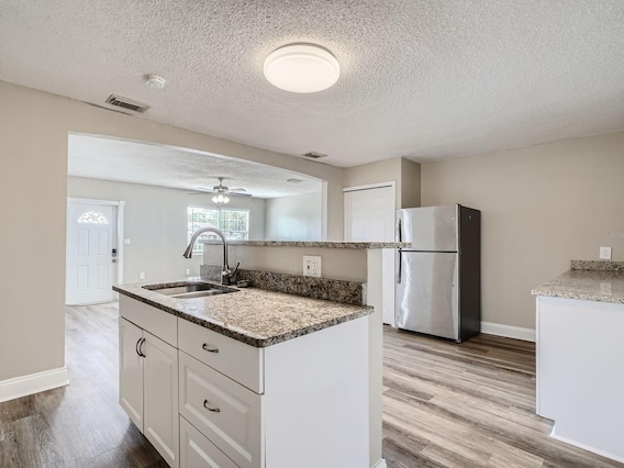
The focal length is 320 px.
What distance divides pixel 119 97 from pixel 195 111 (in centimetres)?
59

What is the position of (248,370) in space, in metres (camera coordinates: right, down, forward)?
(-0.20, 0.43, 1.01)

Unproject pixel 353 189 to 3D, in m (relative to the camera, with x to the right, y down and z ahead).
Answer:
(0.62, -0.68, 4.95)

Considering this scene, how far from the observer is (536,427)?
2.04m

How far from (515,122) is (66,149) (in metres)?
3.97

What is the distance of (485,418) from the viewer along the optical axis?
2.15 metres

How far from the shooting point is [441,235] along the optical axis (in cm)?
379

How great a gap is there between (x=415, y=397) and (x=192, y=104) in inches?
115

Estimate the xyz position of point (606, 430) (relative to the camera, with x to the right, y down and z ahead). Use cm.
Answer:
(161, 107, 183)

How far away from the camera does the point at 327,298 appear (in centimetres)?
156

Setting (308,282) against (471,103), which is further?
(471,103)

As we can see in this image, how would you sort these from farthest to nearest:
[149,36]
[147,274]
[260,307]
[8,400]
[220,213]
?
[220,213]
[147,274]
[8,400]
[149,36]
[260,307]

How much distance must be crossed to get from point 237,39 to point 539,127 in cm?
304

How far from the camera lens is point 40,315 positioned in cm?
237

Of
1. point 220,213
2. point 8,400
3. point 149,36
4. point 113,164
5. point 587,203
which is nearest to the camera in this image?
point 149,36

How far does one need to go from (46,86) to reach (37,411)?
231 cm

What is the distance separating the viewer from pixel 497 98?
260cm

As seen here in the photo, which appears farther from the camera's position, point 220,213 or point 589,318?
point 220,213

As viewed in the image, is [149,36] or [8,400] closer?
[149,36]

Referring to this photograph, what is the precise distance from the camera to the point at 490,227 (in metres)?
4.13

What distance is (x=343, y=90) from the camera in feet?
8.10

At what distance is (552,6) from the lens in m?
1.58

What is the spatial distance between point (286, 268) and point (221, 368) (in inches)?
29.5
